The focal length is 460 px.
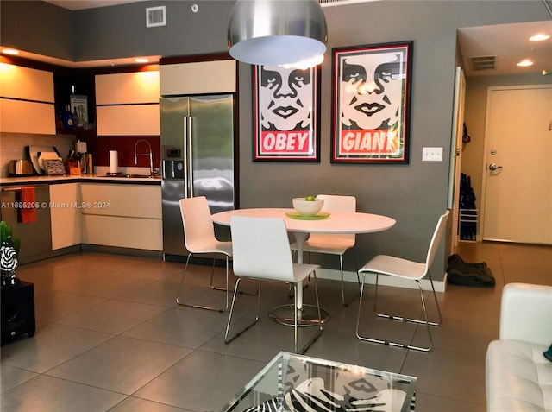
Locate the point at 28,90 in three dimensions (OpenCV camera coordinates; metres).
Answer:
(-2.78, -1.30, 5.15)

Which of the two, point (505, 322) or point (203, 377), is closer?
point (505, 322)

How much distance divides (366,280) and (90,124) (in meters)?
3.98

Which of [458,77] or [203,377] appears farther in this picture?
[458,77]

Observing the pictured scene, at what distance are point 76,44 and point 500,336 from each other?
5.31 meters

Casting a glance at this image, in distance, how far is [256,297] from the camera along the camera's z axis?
3.83 metres

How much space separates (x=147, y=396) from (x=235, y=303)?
56.7 inches

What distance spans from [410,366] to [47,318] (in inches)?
99.6

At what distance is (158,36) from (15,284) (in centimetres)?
308

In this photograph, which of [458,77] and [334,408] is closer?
[334,408]

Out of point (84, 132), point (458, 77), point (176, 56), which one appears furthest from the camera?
point (84, 132)

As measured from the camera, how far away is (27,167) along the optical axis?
5352 millimetres

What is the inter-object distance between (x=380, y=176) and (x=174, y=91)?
91.8 inches

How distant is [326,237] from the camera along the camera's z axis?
152 inches

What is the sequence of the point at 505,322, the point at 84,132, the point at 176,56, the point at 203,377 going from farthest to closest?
the point at 84,132, the point at 176,56, the point at 203,377, the point at 505,322

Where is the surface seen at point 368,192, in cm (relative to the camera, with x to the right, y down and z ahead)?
(85, -13, 419)

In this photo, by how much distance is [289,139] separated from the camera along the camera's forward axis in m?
4.41

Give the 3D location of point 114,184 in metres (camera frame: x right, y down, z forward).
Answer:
(-1.86, -0.25, 5.25)

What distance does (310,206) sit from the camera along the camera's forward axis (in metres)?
3.13

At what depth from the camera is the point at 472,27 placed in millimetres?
3742

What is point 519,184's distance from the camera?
240 inches

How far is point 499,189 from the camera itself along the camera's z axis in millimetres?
6211

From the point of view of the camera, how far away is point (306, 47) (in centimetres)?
269
